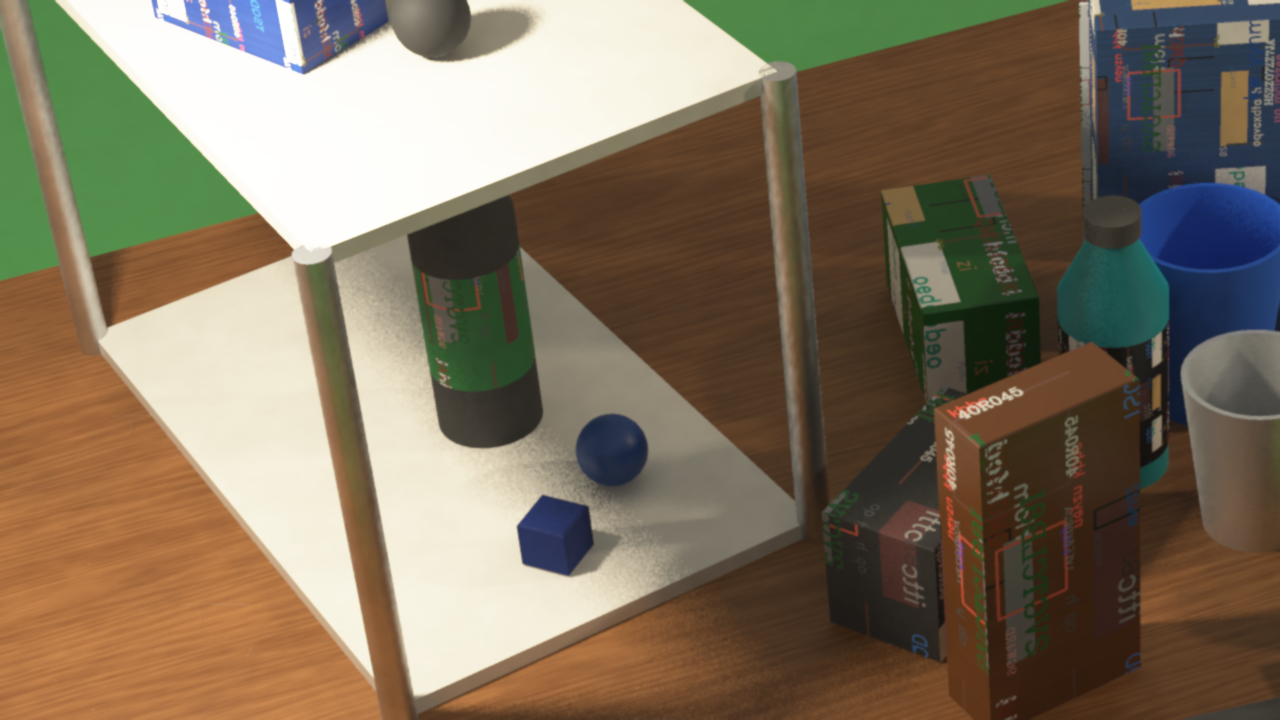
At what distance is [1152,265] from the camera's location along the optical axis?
163.5cm

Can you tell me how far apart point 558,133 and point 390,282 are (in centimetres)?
43.3

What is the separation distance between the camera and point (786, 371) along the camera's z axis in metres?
1.622

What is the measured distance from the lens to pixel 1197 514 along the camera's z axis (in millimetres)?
1672

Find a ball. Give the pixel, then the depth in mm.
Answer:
[611,450], 1698 mm

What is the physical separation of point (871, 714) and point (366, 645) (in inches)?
10.53

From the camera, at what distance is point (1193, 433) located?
63.68 inches

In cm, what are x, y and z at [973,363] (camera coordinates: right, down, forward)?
(18.6, 0.2, 175.2)

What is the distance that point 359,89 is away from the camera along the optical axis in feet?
5.076

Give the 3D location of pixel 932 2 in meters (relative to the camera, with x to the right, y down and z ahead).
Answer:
(0.332, -0.405, 3.566)

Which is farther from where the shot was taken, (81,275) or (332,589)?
(81,275)

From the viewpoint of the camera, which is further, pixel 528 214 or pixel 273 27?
pixel 528 214

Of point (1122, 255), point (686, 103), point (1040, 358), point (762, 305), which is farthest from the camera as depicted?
point (762, 305)

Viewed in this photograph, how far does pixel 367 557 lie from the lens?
1525mm

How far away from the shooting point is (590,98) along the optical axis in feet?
4.983

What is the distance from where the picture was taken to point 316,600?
166.9cm

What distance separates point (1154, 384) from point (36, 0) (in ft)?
7.820

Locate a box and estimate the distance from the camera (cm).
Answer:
(959, 284), 174.8 cm

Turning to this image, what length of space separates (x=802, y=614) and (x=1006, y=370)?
21.2cm
